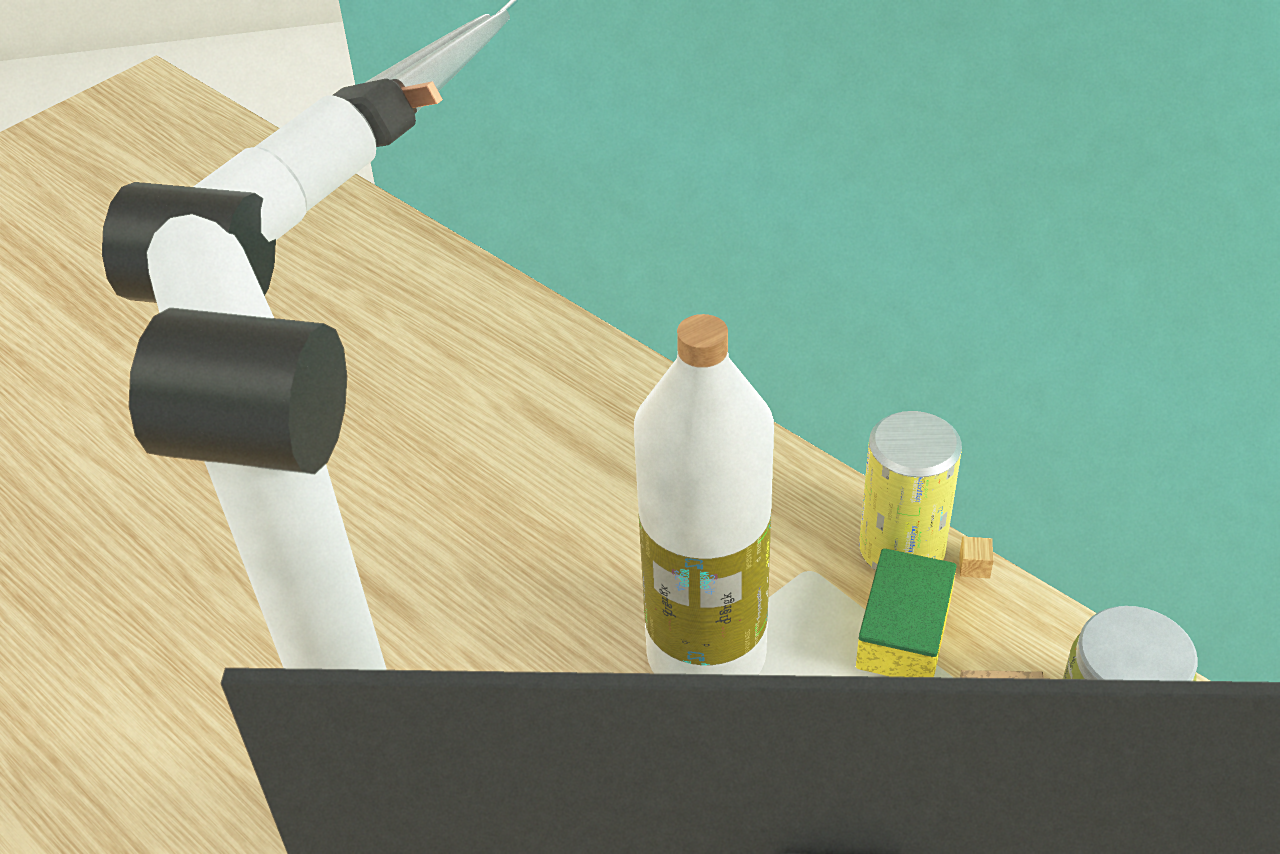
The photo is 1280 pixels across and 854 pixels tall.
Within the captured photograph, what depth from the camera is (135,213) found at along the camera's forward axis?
896mm

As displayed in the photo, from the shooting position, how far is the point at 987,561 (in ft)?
3.757

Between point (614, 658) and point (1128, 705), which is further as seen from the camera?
point (614, 658)

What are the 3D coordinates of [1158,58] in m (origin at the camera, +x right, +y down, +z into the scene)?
(0.390, -0.277, 1.149)

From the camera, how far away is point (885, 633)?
1076mm

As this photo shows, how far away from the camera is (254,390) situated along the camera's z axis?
0.685 metres

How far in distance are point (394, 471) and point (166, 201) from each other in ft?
1.343

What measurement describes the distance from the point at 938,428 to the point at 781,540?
0.164 m

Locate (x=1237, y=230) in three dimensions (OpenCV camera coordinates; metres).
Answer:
(0.463, -0.152, 1.183)

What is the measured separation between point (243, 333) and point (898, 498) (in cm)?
55.0

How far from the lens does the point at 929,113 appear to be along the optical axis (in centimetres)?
133.8

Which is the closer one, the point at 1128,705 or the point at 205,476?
the point at 1128,705

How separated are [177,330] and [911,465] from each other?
21.93 inches

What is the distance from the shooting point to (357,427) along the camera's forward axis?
4.272 ft

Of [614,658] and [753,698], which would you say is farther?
[614,658]

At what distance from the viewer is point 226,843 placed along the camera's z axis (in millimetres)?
1024

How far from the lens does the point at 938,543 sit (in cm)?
113.9
